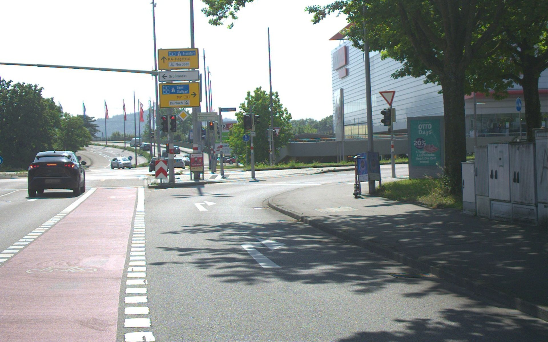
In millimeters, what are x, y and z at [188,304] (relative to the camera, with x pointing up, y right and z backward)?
(-1354, -837, -9738)

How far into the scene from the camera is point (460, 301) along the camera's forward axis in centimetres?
983

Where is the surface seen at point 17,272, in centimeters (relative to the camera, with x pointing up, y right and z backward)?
(-133, -324, -1245)

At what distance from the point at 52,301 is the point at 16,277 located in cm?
205

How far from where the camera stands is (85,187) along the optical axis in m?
35.8

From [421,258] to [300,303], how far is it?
391cm

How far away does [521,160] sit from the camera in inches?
691

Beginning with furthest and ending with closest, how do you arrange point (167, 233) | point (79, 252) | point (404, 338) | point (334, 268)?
point (167, 233)
point (79, 252)
point (334, 268)
point (404, 338)

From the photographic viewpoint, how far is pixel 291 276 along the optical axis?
39.4ft

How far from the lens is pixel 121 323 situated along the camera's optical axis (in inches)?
345

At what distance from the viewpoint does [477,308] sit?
9.46 metres

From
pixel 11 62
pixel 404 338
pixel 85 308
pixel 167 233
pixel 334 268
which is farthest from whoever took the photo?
pixel 11 62

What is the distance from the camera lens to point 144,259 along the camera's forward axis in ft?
46.1

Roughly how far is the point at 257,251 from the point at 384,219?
579cm

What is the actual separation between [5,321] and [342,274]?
469 centimetres

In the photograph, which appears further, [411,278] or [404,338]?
[411,278]

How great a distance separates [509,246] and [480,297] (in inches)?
158

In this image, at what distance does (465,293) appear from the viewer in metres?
10.5

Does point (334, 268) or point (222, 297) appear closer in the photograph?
point (222, 297)

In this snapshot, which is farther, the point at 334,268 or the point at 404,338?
the point at 334,268

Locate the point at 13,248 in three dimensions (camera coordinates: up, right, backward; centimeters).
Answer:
(-129, -415, -1567)

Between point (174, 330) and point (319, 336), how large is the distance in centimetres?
127

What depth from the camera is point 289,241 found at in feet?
56.0
